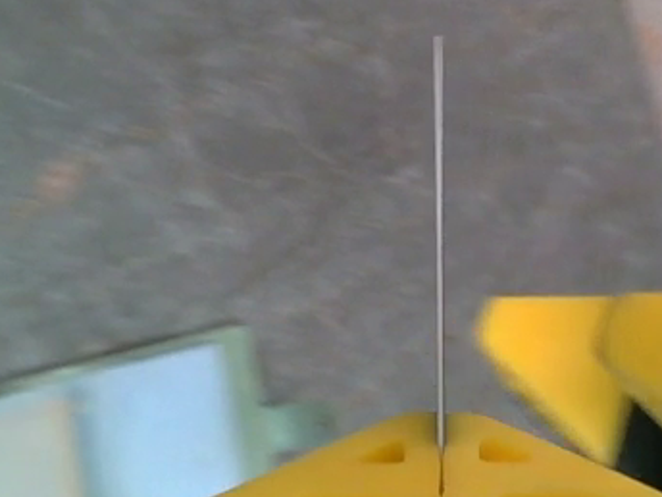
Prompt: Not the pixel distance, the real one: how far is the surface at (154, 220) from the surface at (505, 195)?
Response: The distance is about 25.7 centimeters.

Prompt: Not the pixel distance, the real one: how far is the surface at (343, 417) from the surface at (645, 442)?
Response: The distance is about 20.1 centimeters.

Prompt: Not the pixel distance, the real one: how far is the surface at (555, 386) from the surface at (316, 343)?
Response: The distance is about 18.7 centimeters.

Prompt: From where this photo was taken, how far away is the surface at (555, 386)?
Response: 23.1 centimeters.

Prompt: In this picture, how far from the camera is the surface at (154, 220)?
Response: The depth is 35.7 centimeters.

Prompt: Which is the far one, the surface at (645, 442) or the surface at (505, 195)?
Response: The surface at (505, 195) is the farther one.

